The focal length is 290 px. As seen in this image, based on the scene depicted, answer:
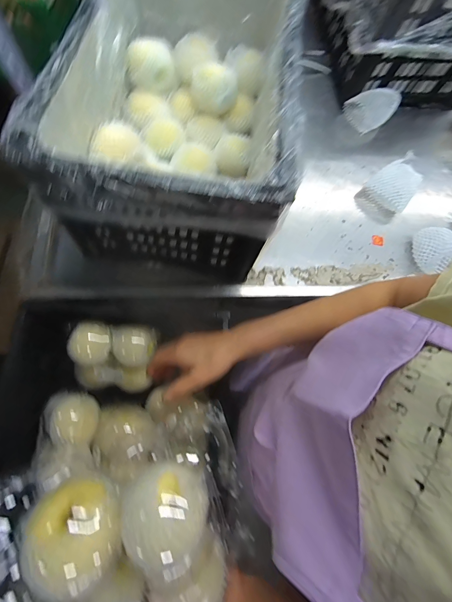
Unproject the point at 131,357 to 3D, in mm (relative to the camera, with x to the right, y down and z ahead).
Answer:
(-198, 112, 599)

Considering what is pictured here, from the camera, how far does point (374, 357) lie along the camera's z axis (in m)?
0.269

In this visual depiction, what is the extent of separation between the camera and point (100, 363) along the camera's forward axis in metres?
0.587

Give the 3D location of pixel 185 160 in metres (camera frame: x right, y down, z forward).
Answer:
(-0.080, -0.276, 0.531)

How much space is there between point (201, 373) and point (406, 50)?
836mm

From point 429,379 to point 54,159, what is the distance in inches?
15.83

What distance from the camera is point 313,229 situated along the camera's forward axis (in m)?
0.655

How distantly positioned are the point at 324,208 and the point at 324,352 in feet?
1.455

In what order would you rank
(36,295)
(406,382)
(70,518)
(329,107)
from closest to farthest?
1. (406,382)
2. (70,518)
3. (36,295)
4. (329,107)

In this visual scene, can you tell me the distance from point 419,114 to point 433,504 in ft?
3.274

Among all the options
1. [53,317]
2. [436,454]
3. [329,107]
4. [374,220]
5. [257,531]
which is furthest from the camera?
[329,107]

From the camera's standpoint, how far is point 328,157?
71.1 centimetres

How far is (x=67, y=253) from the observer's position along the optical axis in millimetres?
553

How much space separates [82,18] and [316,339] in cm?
55.2

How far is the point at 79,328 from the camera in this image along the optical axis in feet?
1.940

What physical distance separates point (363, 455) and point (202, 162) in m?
0.515

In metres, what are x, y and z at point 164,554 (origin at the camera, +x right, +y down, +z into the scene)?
(-0.055, 0.214, 0.269)

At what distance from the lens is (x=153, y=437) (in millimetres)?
495

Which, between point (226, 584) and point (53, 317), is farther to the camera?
point (53, 317)

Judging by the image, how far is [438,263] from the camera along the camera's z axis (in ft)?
2.055

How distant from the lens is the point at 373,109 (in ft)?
2.357

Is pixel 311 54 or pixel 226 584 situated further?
pixel 311 54

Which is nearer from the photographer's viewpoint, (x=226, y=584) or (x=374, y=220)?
(x=226, y=584)
